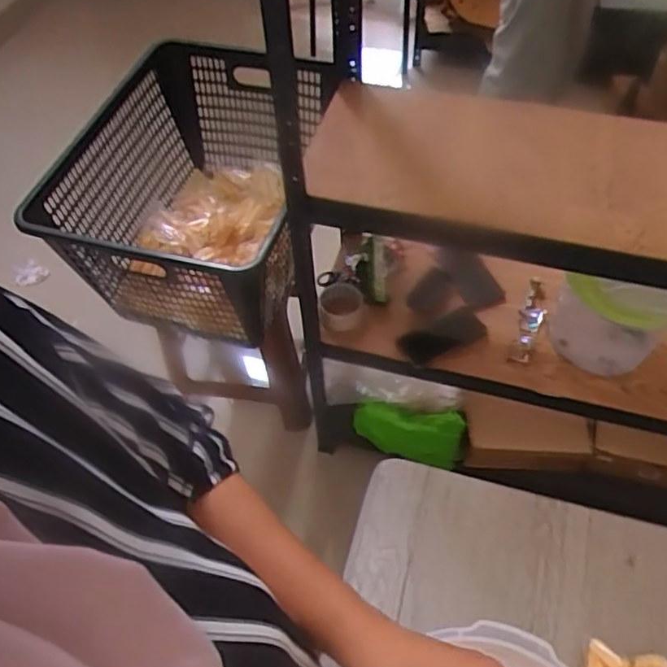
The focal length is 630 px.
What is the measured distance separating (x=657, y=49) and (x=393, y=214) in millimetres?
1469

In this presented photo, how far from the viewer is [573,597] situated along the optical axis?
0.66m

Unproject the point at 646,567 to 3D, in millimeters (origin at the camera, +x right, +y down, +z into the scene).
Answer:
(337, 252, 678)

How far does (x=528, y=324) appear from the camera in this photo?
3.939ft

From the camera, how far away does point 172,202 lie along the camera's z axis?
133.1 centimetres

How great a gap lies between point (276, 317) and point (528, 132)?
0.61 metres

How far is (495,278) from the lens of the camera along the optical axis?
4.499 ft

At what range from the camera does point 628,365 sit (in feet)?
3.72

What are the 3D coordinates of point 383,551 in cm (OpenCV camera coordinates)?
(5.5, 24.1, 69.5)

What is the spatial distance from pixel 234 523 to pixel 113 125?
38.05 inches

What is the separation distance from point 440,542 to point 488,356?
53.8cm

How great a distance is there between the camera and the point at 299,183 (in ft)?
2.90

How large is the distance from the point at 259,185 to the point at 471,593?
98.9cm

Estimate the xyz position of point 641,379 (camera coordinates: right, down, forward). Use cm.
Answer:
(57.1, 8.5, 116.5)

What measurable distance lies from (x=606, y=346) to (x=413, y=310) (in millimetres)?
358

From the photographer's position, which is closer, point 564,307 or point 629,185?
point 629,185

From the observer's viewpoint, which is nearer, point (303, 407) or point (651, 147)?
point (651, 147)

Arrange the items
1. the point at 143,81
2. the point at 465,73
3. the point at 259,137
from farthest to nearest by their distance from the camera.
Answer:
1. the point at 465,73
2. the point at 259,137
3. the point at 143,81

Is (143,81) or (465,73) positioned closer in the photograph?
(143,81)

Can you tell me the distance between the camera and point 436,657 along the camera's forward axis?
37.5 cm

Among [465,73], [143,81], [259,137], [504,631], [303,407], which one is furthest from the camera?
[465,73]

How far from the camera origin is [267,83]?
4.130 feet

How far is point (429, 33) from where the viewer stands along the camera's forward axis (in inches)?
97.11
